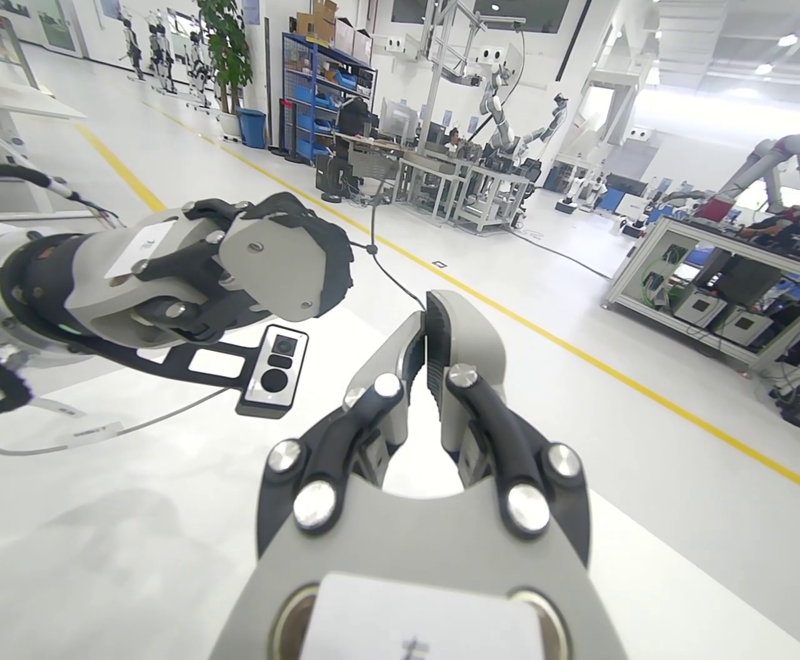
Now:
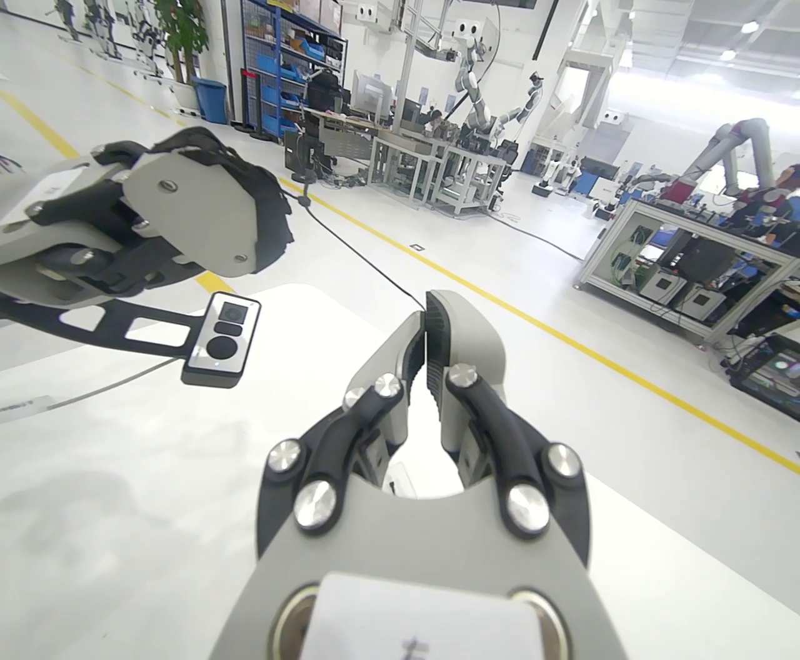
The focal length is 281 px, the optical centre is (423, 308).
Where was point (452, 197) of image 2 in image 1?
[474, 214]
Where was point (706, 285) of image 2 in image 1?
[749, 307]
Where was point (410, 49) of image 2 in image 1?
[437, 76]
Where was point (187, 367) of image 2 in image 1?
[244, 400]
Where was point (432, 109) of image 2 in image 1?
[455, 130]
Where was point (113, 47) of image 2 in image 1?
[170, 83]
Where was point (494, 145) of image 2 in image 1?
[517, 164]
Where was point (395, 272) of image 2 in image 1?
[418, 288]
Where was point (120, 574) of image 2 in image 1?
[165, 598]
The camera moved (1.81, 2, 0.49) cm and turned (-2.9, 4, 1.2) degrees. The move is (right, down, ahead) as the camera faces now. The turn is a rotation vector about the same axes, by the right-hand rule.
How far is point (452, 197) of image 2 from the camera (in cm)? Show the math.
Match in image 1: (474, 214)
Lens distortion: small
Without the rotation = (474, 214) rotated by (2.9, -4, -1.2) degrees = (453, 198)
Shift in x = 453 - 452 = 1 px, too small to triangulate
Depth ≈ 388.3 cm
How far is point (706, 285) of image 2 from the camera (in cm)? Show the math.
Match in image 1: (749, 307)
Lens distortion: small
Without the rotation = (749, 307) rotated by (2.9, -4, -1.2) degrees = (707, 287)
Shift in y = 287 - 285 = 2 px, too small to triangulate
Depth ≈ 244.7 cm
